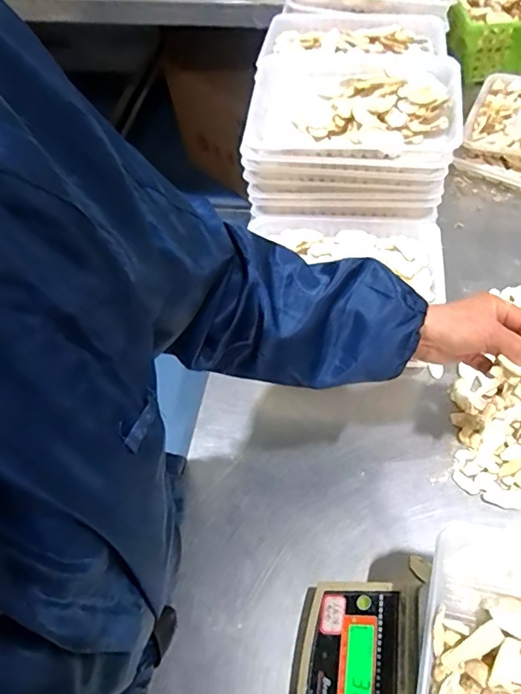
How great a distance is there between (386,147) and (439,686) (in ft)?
1.72

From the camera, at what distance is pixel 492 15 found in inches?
36.98

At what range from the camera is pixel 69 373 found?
0.23m

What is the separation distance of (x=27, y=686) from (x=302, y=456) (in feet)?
1.32

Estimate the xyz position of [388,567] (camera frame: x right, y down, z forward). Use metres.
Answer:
(0.134, 0.231, 0.495)

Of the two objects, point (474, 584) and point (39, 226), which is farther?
point (474, 584)

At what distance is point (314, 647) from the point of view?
432 mm

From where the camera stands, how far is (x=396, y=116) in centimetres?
59.0

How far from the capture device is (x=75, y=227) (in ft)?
0.75

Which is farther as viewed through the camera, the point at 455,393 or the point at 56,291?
the point at 455,393

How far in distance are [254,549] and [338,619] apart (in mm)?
126

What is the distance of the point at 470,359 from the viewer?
1.595 ft

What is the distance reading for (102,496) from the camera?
9.18 inches

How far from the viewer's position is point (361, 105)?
0.59 m

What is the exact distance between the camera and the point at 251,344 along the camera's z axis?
450 mm

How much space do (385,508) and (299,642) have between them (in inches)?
6.54

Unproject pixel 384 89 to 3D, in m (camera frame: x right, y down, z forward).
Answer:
(0.145, -0.288, 0.610)

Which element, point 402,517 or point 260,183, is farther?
point 260,183

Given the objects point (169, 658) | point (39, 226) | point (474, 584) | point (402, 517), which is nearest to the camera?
point (39, 226)

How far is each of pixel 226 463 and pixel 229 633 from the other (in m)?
0.19

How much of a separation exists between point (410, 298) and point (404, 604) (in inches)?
10.49

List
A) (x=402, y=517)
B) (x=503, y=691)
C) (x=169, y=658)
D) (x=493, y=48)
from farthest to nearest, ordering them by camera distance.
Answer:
(x=493, y=48) > (x=402, y=517) > (x=169, y=658) > (x=503, y=691)

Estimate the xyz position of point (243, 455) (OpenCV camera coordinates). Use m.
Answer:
(-0.019, 0.131, 0.603)
